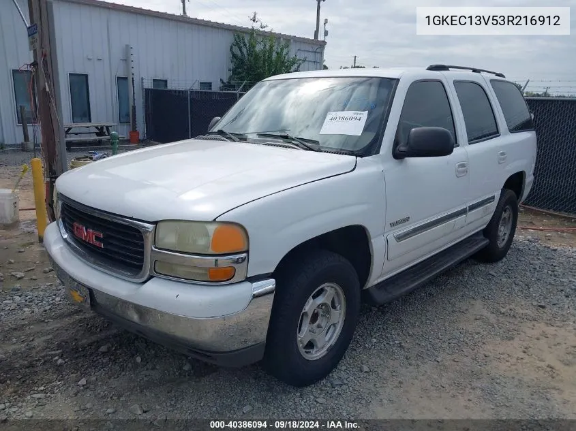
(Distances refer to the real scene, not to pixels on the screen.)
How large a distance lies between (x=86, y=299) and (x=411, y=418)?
202 centimetres

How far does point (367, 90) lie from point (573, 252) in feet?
13.3

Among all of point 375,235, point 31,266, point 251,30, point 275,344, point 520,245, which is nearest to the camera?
point 275,344

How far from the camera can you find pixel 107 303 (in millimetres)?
2639

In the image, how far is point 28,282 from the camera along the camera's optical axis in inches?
179

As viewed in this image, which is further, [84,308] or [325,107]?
[325,107]

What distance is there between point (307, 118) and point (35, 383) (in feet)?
8.41

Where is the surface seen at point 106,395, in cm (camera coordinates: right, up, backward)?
(-110, -110, -293)

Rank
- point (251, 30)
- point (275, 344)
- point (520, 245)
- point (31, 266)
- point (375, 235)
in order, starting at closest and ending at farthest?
point (275, 344)
point (375, 235)
point (31, 266)
point (520, 245)
point (251, 30)

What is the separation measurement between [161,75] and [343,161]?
15959 mm

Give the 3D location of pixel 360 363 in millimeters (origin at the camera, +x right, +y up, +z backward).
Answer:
(514, -1043, -3396)

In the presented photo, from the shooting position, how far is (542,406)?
2988mm

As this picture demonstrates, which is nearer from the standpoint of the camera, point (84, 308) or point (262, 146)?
point (84, 308)

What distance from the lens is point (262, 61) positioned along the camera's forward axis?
62.4 feet

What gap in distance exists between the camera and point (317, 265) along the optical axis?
9.13 ft

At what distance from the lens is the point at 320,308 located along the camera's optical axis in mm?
3008

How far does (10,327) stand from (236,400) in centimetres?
199

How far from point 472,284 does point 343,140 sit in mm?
2454

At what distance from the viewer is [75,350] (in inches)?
134

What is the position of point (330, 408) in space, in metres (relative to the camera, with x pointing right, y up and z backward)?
(0.26, -1.16, -2.90)

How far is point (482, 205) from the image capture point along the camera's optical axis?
4566 mm

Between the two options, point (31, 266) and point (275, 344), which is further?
point (31, 266)

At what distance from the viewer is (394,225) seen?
3.34 metres
